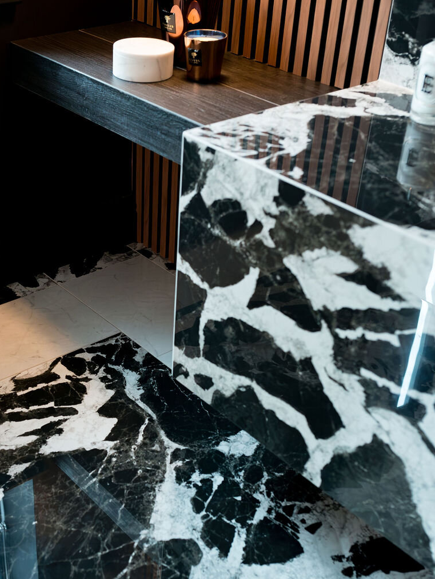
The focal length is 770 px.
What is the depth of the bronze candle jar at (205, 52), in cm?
186.0
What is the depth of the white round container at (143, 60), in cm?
187.4
